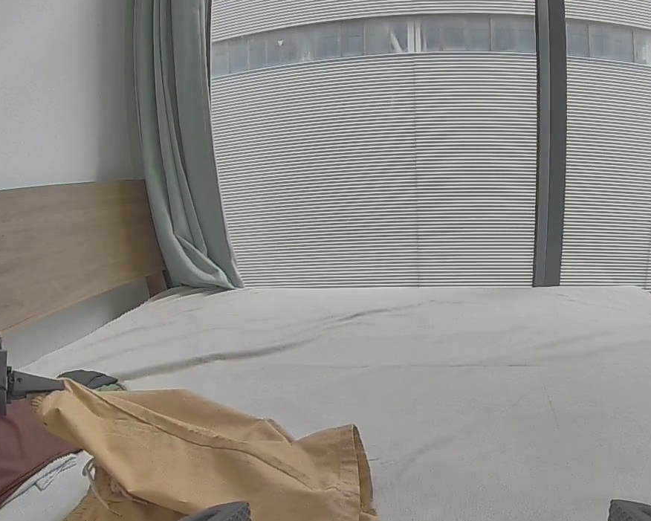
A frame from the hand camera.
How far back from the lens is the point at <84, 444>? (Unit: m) Around 0.401 m.
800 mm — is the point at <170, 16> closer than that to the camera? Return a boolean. False
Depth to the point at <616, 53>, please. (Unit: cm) Around 111.4 cm.
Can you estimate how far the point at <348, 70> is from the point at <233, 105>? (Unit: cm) Around 49.2 cm.
